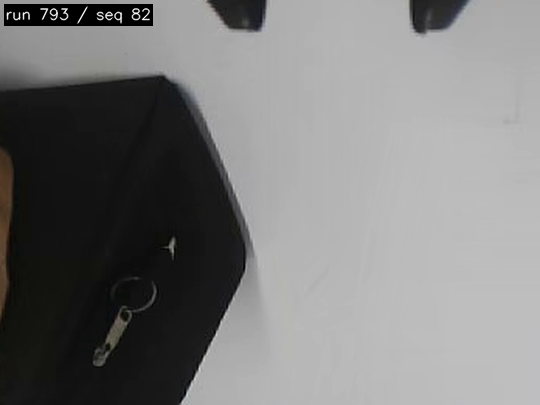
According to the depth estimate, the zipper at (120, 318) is 14.7 inches from the camera.
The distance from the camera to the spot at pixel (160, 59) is 17.2 inches.
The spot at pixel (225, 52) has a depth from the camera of 16.8 inches.
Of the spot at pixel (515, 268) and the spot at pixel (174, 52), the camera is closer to the spot at pixel (174, 52).
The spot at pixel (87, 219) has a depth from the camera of 14.7 inches.
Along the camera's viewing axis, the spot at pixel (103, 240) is 14.6 inches out.
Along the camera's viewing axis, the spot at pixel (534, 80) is 15.9 inches out.
